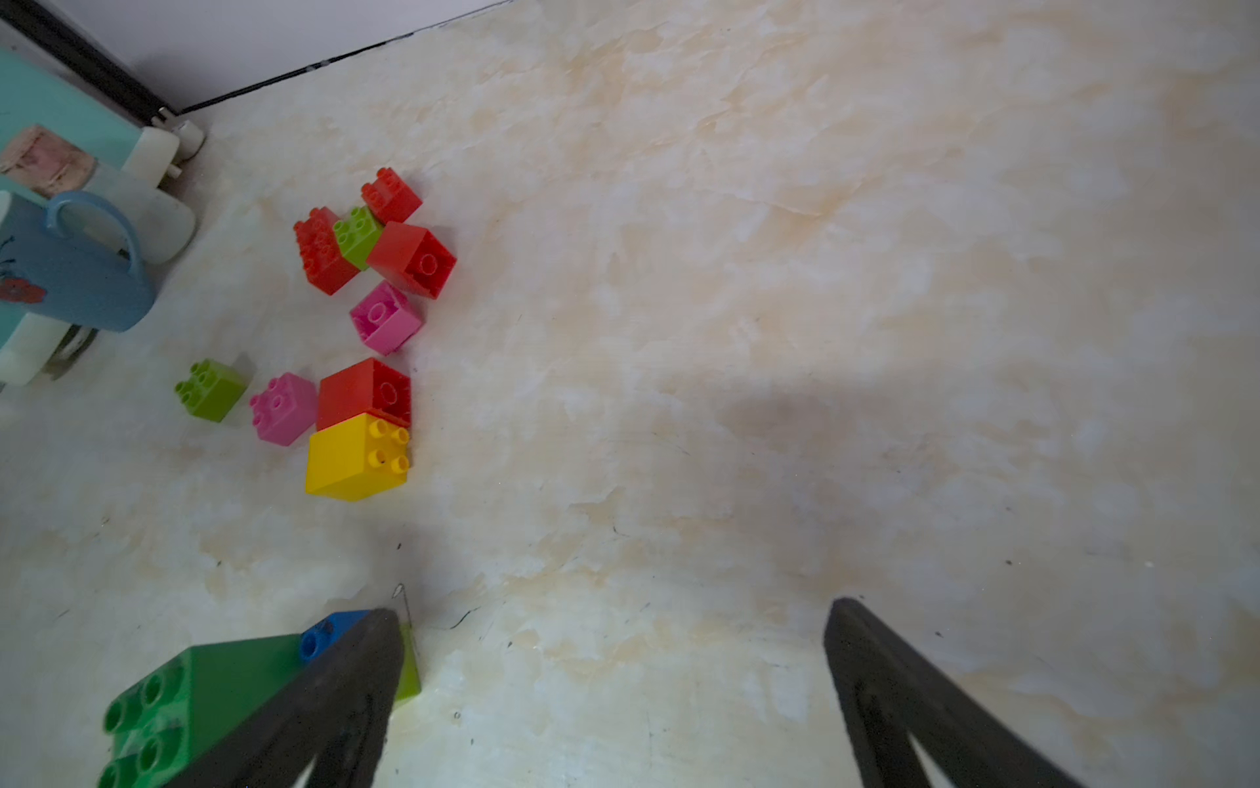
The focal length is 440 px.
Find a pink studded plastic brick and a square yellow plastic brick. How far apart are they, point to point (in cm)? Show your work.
Pink studded plastic brick: at (286, 406), depth ~ 28.4 cm
Square yellow plastic brick: at (356, 461), depth ~ 23.5 cm
Difference in the image plane ~ 7.8 cm
Depth difference = 28.4 - 23.5 = 4.9 cm
Distance = sqrt(difference in the image plane**2 + depth difference**2) = sqrt(7.8**2 + 4.9**2) = 9.2 cm
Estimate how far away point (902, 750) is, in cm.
7.9
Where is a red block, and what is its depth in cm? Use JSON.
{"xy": [369, 387], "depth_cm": 25.2}
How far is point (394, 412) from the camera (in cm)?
26.2
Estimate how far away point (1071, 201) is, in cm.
20.0
